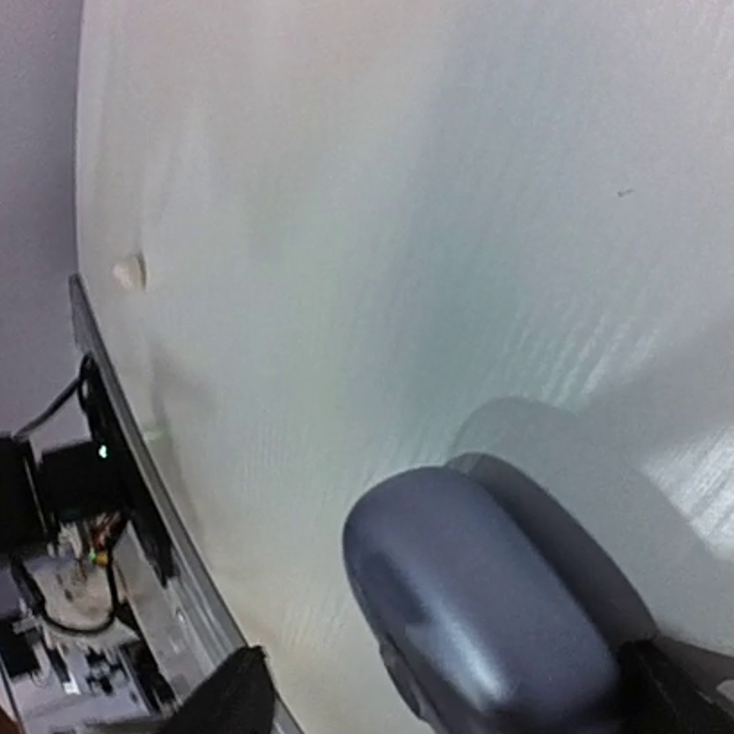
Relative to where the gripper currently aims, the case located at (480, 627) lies 0 centimeters to the right and 2 centimeters up.
